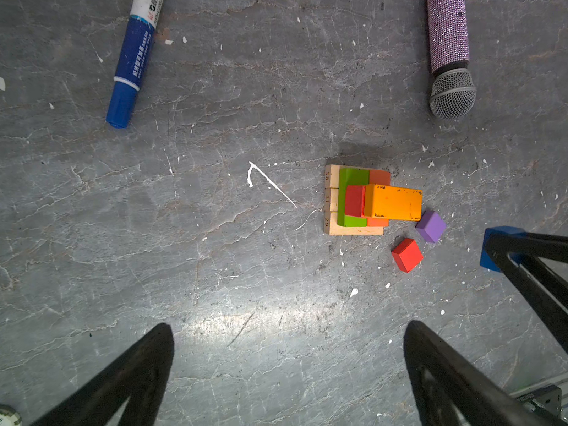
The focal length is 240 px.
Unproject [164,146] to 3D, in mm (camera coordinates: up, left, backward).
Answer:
(59, 112, -225)

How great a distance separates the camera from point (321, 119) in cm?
27.2

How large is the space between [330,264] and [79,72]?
0.977ft

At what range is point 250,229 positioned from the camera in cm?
25.6

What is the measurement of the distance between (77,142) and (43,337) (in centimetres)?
15.5

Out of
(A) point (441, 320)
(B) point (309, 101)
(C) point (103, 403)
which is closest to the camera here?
(C) point (103, 403)

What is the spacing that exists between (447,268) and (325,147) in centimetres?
25.3

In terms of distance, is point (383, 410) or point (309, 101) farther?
point (383, 410)

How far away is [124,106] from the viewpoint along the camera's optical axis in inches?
7.91

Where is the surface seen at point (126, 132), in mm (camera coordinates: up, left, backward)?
(68, 141, -215)

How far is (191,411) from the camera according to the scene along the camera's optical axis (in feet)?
0.82

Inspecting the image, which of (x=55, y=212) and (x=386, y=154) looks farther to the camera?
(x=386, y=154)

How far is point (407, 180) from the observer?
12.45 inches

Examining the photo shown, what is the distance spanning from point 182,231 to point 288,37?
0.728 ft

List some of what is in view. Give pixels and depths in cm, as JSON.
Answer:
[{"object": "blue marker pen", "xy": [129, 66], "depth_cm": 19.6}, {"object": "glittery microphone", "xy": [450, 55], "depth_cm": 27.8}, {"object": "blue cube", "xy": [487, 263], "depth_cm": 18.4}]

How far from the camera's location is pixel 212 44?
0.23 metres

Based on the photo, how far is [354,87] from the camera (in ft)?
0.92

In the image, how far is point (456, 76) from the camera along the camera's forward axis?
0.28 m
